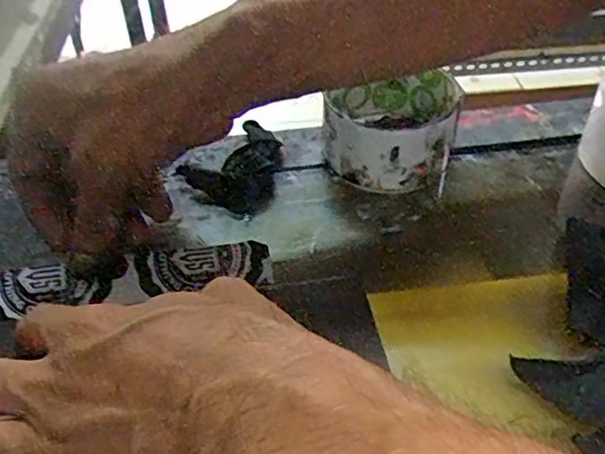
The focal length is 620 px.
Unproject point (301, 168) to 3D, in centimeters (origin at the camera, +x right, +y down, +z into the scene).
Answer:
(-0.1, -3.6, 38.9)

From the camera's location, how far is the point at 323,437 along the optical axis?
0.574 ft

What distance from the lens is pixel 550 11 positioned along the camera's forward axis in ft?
1.034

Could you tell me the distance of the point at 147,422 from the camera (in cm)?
19.9

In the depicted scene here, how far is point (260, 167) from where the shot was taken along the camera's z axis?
37.8cm

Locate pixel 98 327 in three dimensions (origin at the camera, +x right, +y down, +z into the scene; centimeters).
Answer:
(-7.1, 3.5, 21.6)

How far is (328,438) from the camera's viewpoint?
0.571 feet

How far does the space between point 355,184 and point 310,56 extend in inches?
4.08

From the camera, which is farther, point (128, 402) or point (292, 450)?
point (128, 402)

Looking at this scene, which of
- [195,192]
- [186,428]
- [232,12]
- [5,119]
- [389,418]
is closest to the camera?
[389,418]

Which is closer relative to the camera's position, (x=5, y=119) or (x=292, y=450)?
(x=292, y=450)

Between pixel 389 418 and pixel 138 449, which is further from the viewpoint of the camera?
pixel 138 449

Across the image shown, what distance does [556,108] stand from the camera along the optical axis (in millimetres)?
434

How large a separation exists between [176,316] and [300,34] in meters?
0.142

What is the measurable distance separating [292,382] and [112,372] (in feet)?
0.208

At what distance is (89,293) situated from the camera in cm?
30.9

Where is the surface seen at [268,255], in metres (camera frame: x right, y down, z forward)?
(-0.018, 0.015, 0.327)

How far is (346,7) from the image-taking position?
0.928 feet

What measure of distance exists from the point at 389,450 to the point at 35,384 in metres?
0.124

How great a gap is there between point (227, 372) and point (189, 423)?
0.019m

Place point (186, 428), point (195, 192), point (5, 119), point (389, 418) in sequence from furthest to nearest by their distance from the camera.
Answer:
1. point (5, 119)
2. point (195, 192)
3. point (186, 428)
4. point (389, 418)

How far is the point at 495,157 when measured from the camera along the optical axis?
0.400 meters

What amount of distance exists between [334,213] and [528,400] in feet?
0.480
